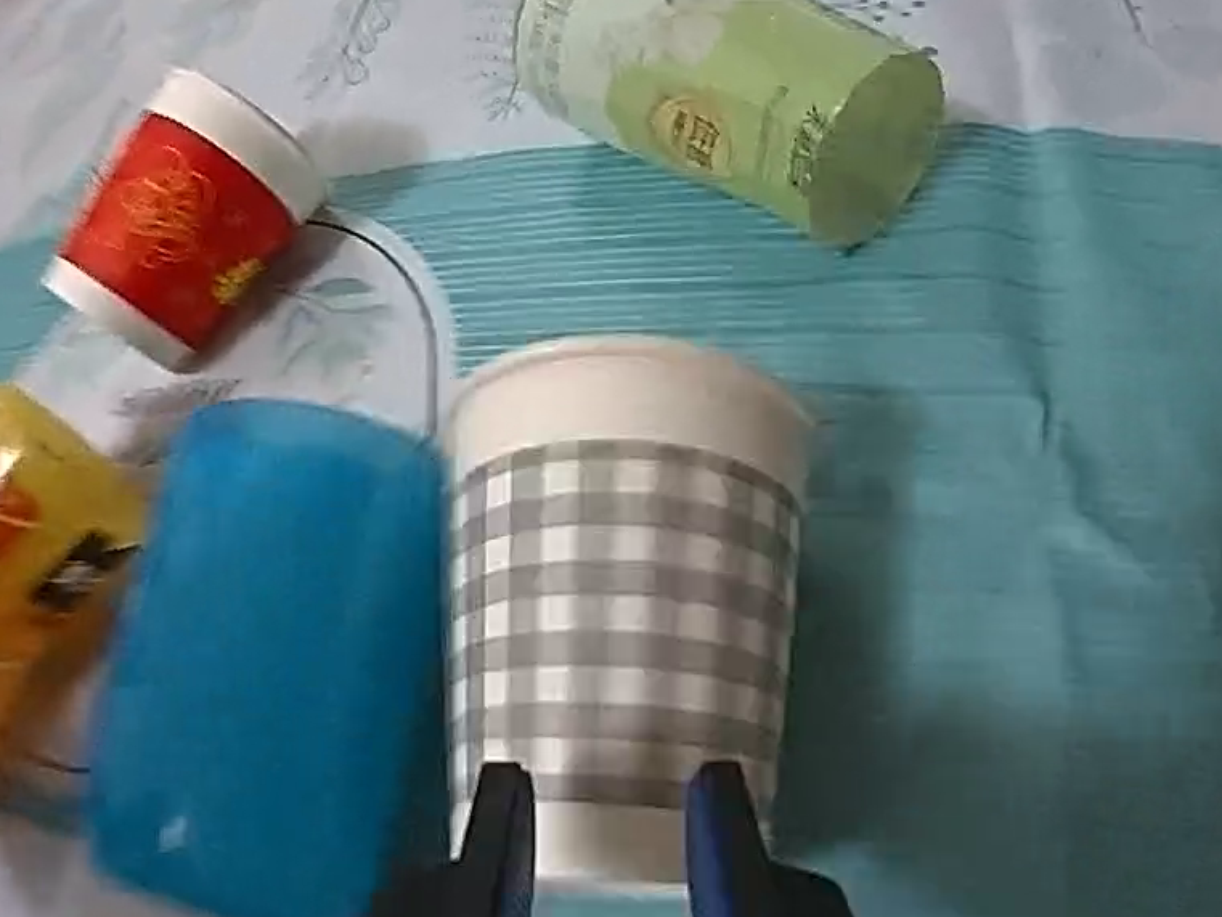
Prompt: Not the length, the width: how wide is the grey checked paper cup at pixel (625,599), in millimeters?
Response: 56 mm

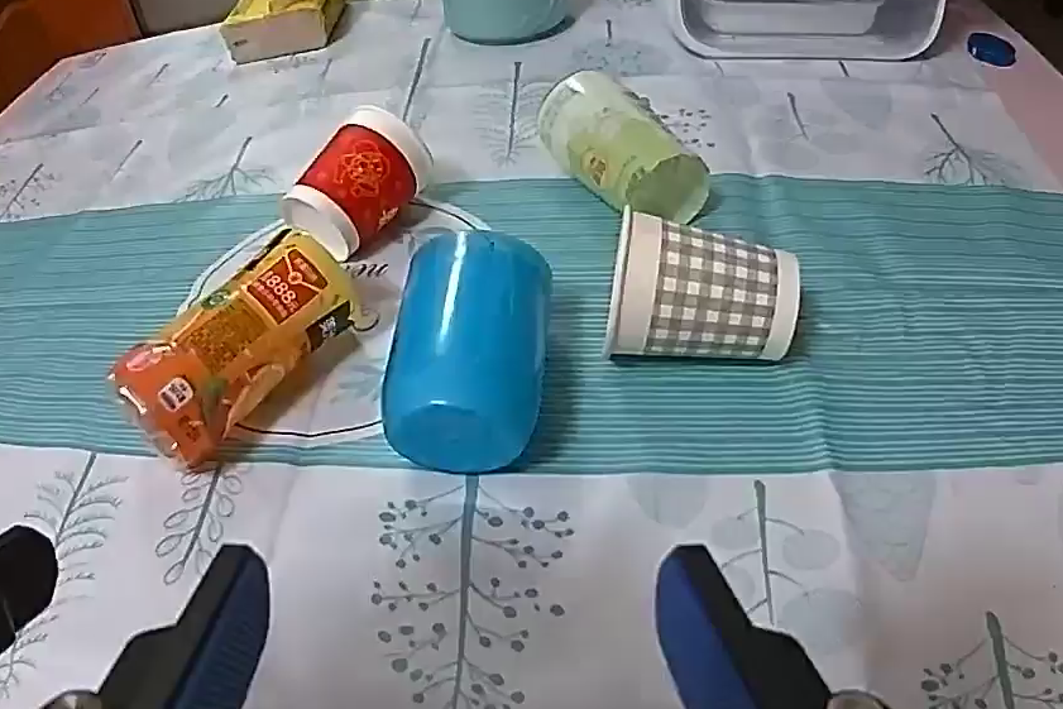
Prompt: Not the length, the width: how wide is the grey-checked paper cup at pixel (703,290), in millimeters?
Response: 59 mm

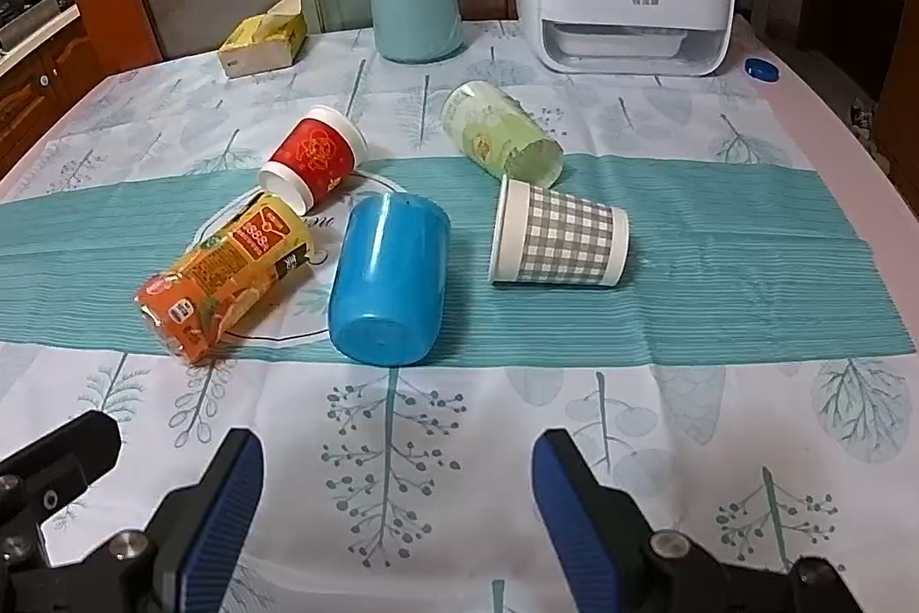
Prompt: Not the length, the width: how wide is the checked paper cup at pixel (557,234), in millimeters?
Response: 59 mm

